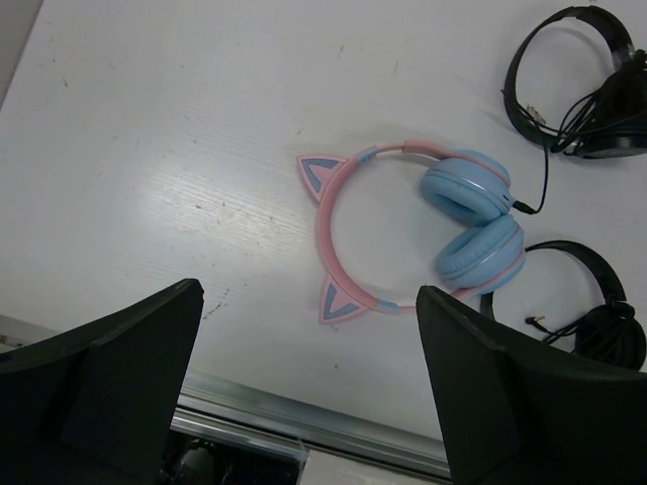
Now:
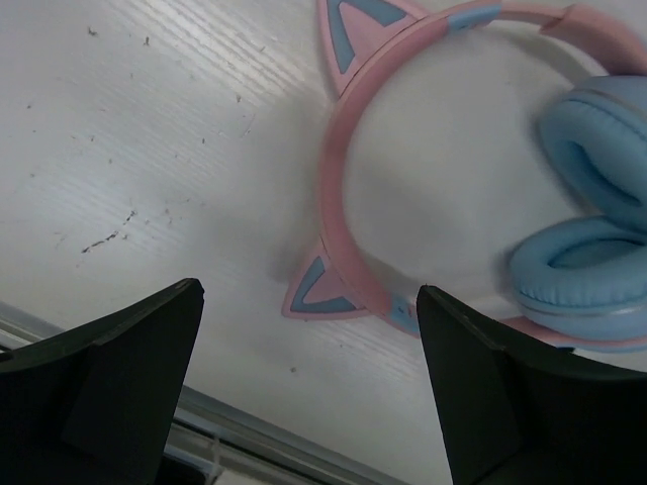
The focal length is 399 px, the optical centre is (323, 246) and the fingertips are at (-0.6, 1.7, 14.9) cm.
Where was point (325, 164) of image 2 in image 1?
[321, 236]
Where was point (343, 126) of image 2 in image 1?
[325, 216]
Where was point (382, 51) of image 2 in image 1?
[333, 178]
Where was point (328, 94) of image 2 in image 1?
[313, 205]
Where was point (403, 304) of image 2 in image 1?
[387, 302]
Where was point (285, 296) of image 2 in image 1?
[319, 314]
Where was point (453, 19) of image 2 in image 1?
[359, 158]
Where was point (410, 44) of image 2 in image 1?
[344, 172]
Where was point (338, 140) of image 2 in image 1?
[324, 224]
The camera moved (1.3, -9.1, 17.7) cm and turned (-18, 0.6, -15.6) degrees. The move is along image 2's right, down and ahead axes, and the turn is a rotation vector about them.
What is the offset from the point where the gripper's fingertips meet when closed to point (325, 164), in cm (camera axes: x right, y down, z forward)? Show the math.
Same point in image 1: (321, 236)
Lens distortion: small
With the camera's turn undone = (321, 236) rotated by (18, -0.6, 15.6) degrees = (337, 106)
Shift in y = 106 - 164 = -58 px
Pixels from centre = 106 - 246 = -140 px
Depth = (focal length · move down - pixels from centre · move ahead) / shift = (399 · (-9.1) - (-140) · 17.7) / (-58) = (-3630.9 - (-2478)) / (-58) = -1152.9 / (-58) = 19.9 cm
Right of the camera = (x - centre x) · depth / focal length = (325 - 323) · 19.9 / 399 = 0.1 cm
Down from the camera = (y - centre y) · depth / focal length = (164 - 246) · 19.9 / 399 = -4.1 cm
From the fingertips = (right, down, depth) - fingertips = (0.1, -4.1, 19.9) - (-0.6, 1.7, 14.9) = (0.7, -5.8, 5.0) cm
Is that point where the fingertips would close? no
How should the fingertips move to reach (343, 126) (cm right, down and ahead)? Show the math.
Same point in image 1: (325, 216)
Lens distortion: small
With the camera's turn undone = (325, 216) rotated by (18, -0.6, 15.6) degrees = (347, 85)
Shift in y = 85 - 126 = -41 px
Pixels from centre = 85 - 246 = -161 px
Depth = (focal length · move down - pixels from centre · move ahead) / shift = (399 · (-9.1) - (-161) · 17.7) / (-41) = (-3630.9 - (-2849.7)) / (-41) = -781.2 / (-41) = 19.1 cm
Right of the camera = (x - centre x) · depth / focal length = (343 - 323) · 19.1 / 399 = 1.0 cm
Down from the camera = (y - centre y) · depth / focal length = (126 - 246) · 19.1 / 399 = -5.7 cm
From the fingertips = (right, down, depth) - fingertips = (1.0, -5.7, 19.1) - (-0.6, 1.7, 14.9) = (1.6, -7.4, 4.2) cm
Is that point where the fingertips would close? no
